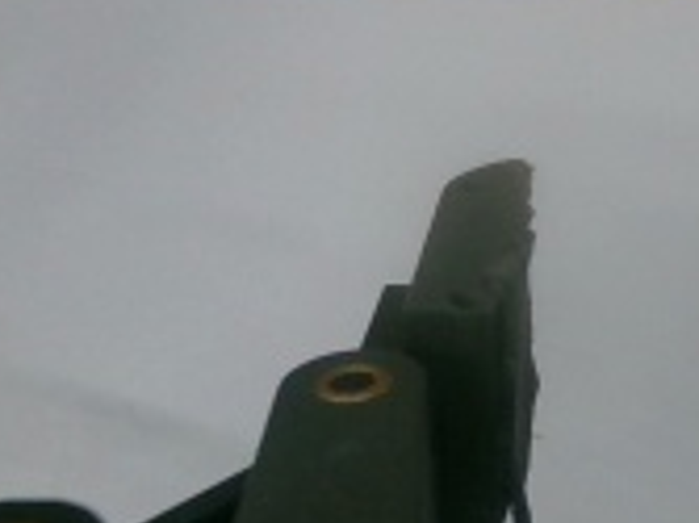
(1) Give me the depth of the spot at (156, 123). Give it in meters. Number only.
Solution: 0.360
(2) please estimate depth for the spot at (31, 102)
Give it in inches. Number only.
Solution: 15.3
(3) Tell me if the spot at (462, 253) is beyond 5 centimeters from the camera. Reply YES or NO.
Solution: YES.
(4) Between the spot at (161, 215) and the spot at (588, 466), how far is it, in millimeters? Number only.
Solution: 173
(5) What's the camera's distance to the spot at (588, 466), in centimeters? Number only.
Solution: 23.4
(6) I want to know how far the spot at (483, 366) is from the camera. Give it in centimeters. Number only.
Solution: 7.6
